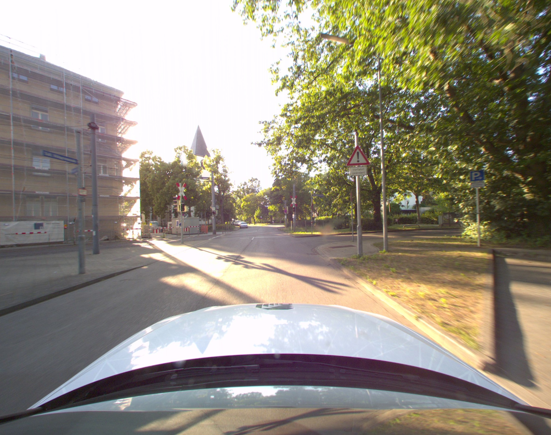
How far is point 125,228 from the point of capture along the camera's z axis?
22.4 m

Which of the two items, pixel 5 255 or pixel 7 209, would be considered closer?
pixel 5 255

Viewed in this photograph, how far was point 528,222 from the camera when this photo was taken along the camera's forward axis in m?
8.59

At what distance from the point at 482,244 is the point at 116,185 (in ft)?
95.8

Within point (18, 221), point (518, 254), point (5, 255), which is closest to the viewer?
point (518, 254)

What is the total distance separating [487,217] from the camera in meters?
9.73

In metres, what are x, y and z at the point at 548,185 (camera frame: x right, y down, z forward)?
(9.72, -1.13, 8.14)

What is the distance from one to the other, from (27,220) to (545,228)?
32.8 meters

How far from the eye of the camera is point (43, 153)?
19.3 ft

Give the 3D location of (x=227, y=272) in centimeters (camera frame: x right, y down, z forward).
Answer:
(-149, 168, 689)

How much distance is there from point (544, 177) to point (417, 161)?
14723 mm

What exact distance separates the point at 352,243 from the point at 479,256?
565 cm

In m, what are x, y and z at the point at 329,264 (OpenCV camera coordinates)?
(1.79, 1.56, 7.52)

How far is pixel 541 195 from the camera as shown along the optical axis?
27.2 ft

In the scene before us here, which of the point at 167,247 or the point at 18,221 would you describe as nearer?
the point at 167,247

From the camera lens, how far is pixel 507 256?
7.40 m

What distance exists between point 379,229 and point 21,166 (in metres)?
31.2

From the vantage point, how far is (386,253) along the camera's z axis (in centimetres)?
860

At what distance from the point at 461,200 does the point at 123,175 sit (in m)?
27.4

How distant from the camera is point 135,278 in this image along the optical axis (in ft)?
21.0

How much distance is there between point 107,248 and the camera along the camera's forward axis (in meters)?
14.1

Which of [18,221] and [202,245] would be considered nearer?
[202,245]

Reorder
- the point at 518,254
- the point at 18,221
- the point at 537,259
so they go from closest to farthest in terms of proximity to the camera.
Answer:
the point at 537,259 < the point at 518,254 < the point at 18,221
